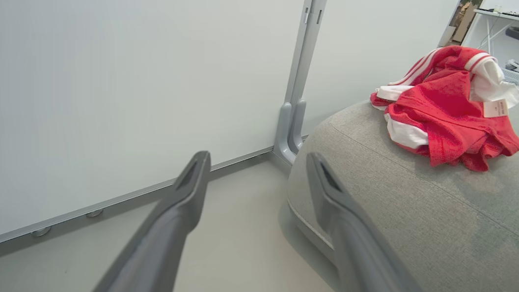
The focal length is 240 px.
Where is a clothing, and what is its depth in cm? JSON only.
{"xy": [448, 113], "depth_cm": 36.6}
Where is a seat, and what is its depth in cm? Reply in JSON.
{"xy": [427, 222], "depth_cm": 33.6}
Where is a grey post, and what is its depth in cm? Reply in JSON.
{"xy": [297, 104], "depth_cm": 78.9}
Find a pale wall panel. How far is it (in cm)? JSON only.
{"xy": [110, 75], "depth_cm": 42.8}
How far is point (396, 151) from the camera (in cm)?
39.0
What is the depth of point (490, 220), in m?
0.298
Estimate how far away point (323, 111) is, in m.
0.907
